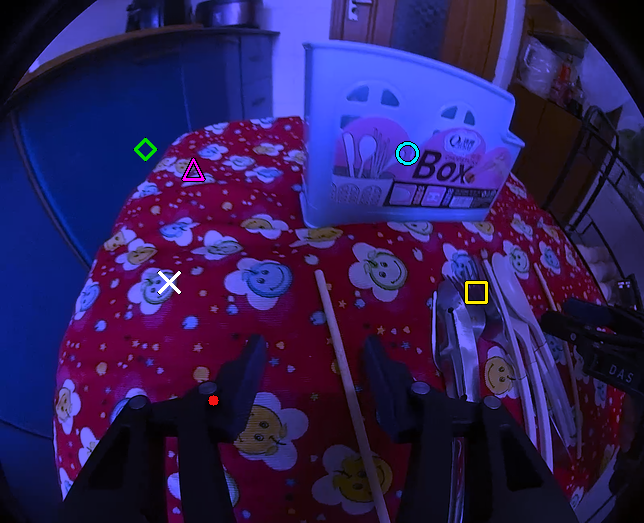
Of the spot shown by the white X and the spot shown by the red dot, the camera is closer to the spot shown by the red dot.
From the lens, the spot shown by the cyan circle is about 13.9 centimeters away.
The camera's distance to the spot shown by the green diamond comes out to 42.5 centimeters.
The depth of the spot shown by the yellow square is 14.5 centimeters.
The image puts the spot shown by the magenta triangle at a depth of 25.2 centimeters.
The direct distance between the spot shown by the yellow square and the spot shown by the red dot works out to 16.5 centimeters.
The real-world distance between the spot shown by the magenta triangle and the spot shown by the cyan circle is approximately 23.9 centimeters.
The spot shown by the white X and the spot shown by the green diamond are 51.2 centimeters apart.
